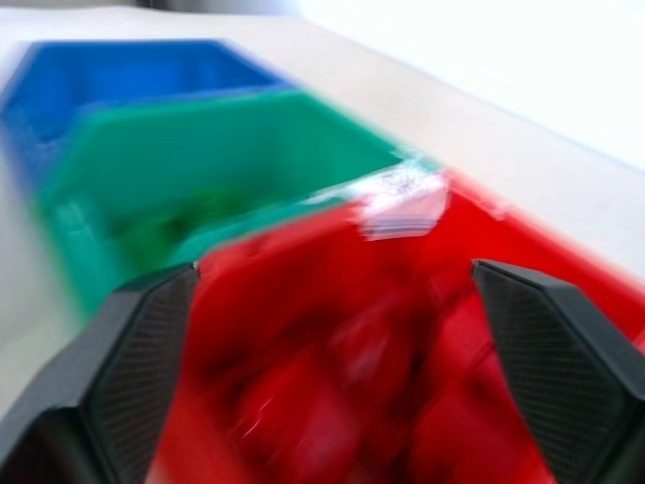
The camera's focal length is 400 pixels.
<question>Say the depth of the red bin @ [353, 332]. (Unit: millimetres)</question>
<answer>About 177 millimetres.</answer>
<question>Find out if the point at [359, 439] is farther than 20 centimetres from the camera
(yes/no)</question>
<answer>no</answer>
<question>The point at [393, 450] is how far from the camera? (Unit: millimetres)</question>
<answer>It's 143 millimetres away.</answer>
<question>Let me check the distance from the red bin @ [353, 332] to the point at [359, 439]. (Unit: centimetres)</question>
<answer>approx 4.8 centimetres</answer>
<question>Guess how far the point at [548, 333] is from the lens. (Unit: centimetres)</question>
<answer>The point at [548, 333] sits about 7.1 centimetres away.</answer>
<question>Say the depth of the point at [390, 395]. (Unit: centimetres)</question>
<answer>It's about 15.9 centimetres away.</answer>
